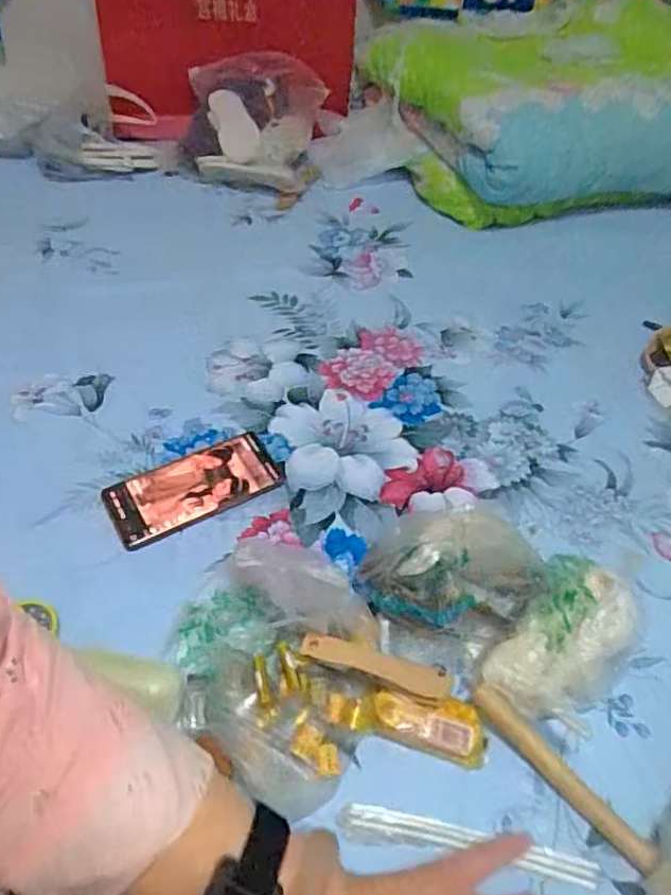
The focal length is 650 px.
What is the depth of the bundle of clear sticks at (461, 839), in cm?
44.2
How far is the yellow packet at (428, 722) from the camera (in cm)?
48.4
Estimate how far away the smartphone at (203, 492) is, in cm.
63.7
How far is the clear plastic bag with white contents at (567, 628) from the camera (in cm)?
51.8
